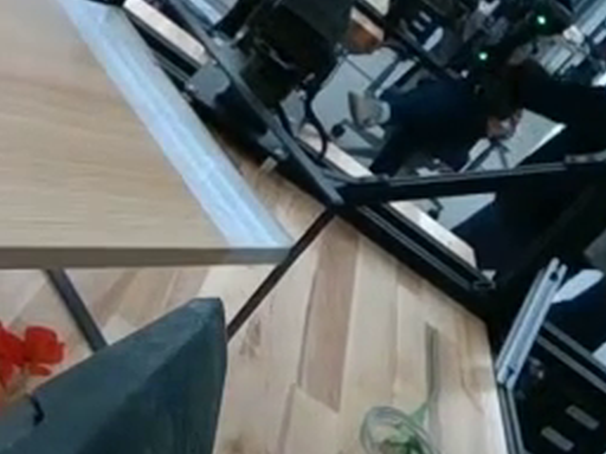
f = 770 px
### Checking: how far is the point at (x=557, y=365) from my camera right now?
About 0.876 m.

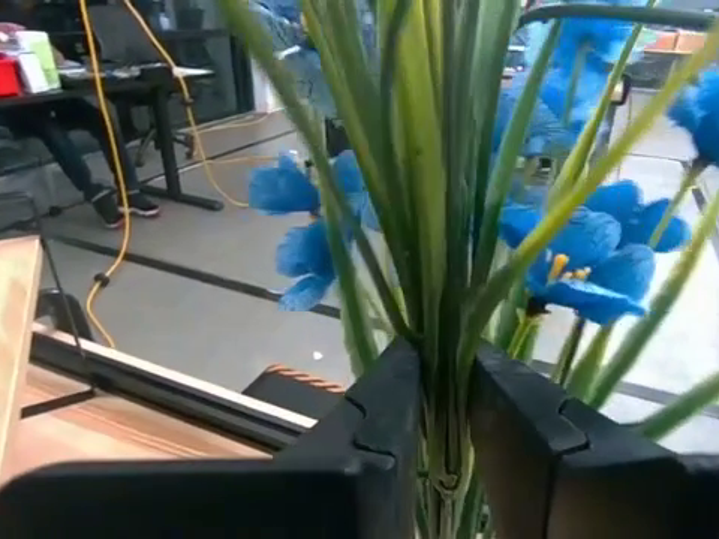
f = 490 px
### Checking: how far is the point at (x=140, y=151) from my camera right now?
About 3.453 m.

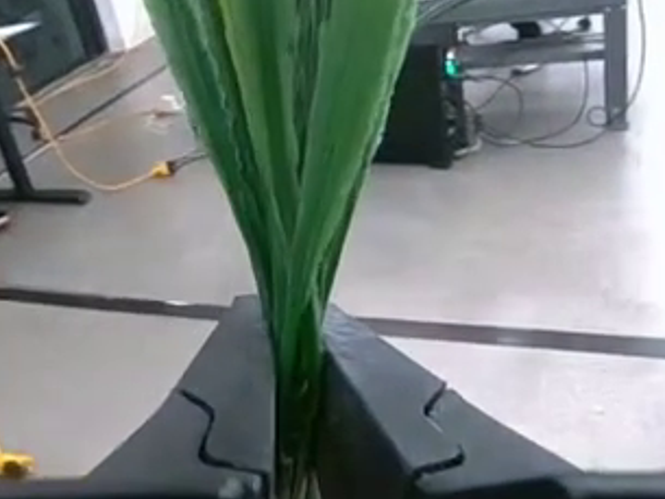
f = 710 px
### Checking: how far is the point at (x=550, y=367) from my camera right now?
About 1.781 m.

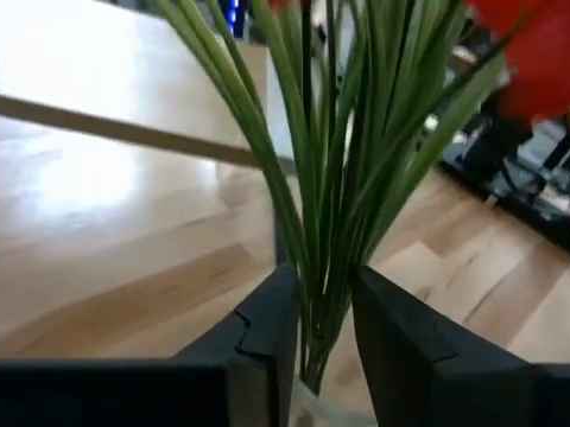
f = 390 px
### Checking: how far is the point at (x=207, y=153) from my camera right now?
About 0.205 m.

